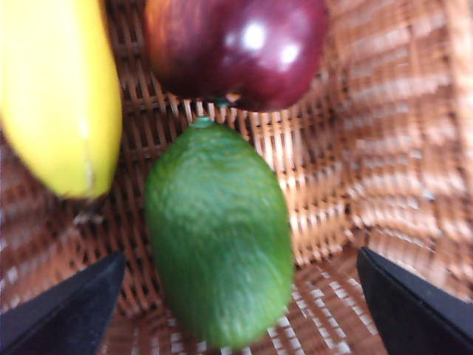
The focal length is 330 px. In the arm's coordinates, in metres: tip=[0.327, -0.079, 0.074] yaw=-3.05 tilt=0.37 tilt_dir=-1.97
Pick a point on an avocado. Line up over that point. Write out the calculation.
Avocado: at (216, 208)
Going straight down, the gripper lands at: (244, 258)
Offset right in the image ≈ -0.012 m
Offset up in the image ≈ 0.020 m
Image right, in the arm's axes = (cos(yaw), sin(yaw)) = (cos(-3.05), sin(-3.05)) = (-0.996, -0.091)
Image up, in the arm's axes = (-sin(yaw), cos(yaw)) = (0.091, -0.996)
Move = offset right × image right + offset up × image up = -0.012 × (-0.996, -0.091) + 0.020 × (0.091, -0.996) = (0.014, -0.019) m
Target = tip + move = (0.327, -0.079) + (0.014, -0.019) = (0.341, -0.098) m
Length of the move = √(0.014² + (-0.019)²) = 0.024 m
Lined up before moving (within 0.02 m)? 0.024 ≥ 0.02, so no
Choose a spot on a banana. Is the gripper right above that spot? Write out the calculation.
Banana: at (61, 103)
Going straight down, the gripper lands at: (244, 258)
Offset right in the image ≈ -0.061 m
Offset up in the image ≈ 0.055 m
Image right, in the arm's axes = (cos(yaw), sin(yaw)) = (cos(-3.05), sin(-3.05)) = (-0.996, -0.091)
Image up, in the arm's axes = (-sin(yaw), cos(yaw)) = (0.091, -0.996)
Move = offset right × image right + offset up × image up = -0.061 × (-0.996, -0.091) + 0.055 × (0.091, -0.996) = (0.066, -0.049) m
Target = tip + move = (0.327, -0.079) + (0.066, -0.049) = (0.393, -0.128) m
Length of the move = √(0.066² + (-0.049)²) = 0.082 m
Lined up (within 0.02 m)? 0.082 ≥ 0.02, so no
